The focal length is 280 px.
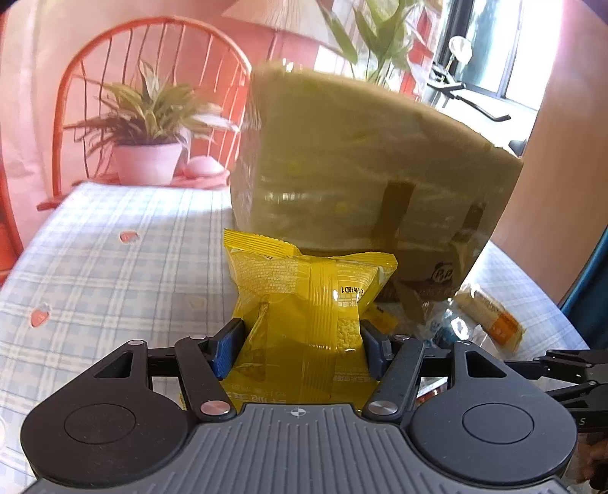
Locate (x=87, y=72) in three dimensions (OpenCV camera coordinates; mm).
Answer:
(-358, -310, 303)

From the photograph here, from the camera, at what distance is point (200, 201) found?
430 mm

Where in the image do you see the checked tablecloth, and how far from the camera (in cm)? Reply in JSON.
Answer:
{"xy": [114, 266], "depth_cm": 27.1}

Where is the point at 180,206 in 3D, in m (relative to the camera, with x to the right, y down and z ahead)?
(-0.178, -0.073, 0.402)

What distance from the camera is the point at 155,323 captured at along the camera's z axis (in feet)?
0.76

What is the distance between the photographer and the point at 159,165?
484 mm

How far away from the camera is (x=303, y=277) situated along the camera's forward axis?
13.3 centimetres

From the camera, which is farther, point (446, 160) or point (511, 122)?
point (511, 122)

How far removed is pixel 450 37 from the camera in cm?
131.9

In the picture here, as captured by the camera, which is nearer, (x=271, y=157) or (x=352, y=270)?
(x=352, y=270)

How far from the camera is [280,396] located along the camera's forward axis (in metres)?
0.11

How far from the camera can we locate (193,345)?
3.66 inches

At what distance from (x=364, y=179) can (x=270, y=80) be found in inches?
4.06

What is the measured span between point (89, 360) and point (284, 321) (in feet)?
0.61

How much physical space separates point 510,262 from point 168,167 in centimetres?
77.5

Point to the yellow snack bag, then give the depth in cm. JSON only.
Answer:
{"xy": [304, 304], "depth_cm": 12.5}

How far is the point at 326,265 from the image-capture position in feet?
0.46

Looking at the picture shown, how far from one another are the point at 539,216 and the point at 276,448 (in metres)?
0.75

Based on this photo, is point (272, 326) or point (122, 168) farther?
point (122, 168)
